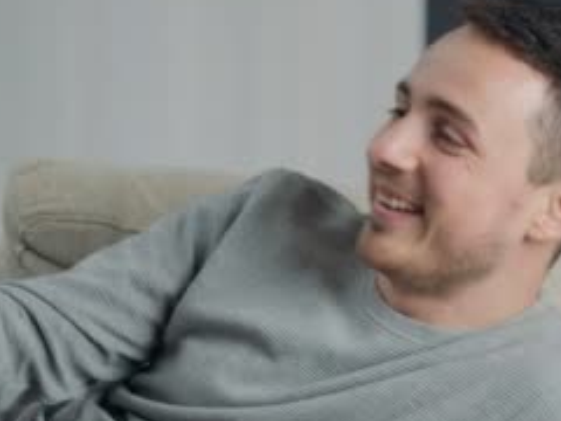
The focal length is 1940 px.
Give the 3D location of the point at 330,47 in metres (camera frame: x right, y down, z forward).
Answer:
(0.13, -0.42, 5.02)

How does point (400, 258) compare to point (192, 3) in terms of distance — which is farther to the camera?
point (192, 3)

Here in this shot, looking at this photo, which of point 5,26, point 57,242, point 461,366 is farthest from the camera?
point 5,26

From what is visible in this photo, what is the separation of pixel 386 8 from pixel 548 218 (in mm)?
3388

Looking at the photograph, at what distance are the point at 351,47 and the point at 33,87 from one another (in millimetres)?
876

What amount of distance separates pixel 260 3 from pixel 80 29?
501mm

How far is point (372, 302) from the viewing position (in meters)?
1.68

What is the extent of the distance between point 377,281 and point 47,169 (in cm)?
55

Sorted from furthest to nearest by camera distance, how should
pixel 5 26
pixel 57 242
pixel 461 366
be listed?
pixel 5 26 > pixel 57 242 > pixel 461 366

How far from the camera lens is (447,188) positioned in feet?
5.26

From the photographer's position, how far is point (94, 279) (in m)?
1.77

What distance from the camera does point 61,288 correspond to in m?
1.75

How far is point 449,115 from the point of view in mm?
1613

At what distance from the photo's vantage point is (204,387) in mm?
1675

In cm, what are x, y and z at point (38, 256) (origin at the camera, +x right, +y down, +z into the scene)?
(-26, 5, 209)

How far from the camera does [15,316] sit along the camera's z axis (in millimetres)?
1702

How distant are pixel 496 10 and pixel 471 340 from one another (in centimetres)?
28

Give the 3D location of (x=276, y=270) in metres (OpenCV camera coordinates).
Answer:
(0.00, 0.05, 1.74)

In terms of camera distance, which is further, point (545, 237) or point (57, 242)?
point (57, 242)

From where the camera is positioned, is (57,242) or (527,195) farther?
(57,242)

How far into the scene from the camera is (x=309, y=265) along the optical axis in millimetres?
1735

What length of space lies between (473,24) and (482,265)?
0.67ft

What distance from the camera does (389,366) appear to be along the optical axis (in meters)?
1.62
